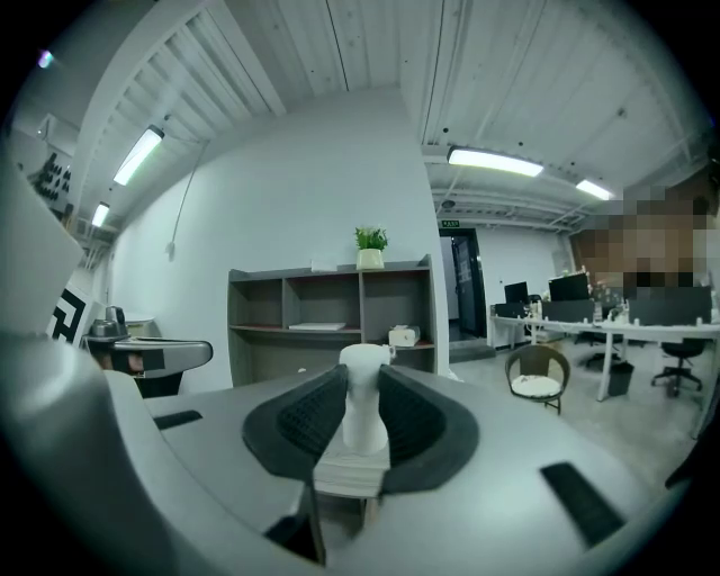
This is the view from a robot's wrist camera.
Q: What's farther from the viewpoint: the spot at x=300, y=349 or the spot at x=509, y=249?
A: The spot at x=509, y=249.
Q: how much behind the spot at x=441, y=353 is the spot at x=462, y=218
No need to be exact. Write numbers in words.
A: Two hundred five centimetres.
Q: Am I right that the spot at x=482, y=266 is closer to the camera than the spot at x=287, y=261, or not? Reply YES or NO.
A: NO.
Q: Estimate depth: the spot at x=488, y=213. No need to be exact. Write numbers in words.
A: Two hundred sixty-eight centimetres.
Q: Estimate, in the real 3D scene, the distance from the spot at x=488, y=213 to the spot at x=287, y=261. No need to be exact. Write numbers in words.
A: Three hundred sixty-four centimetres.
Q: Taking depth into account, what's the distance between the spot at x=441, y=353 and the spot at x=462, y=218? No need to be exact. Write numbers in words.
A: Two hundred ninety-four centimetres.
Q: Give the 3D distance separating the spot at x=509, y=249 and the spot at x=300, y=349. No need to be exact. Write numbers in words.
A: Four hundred three centimetres.
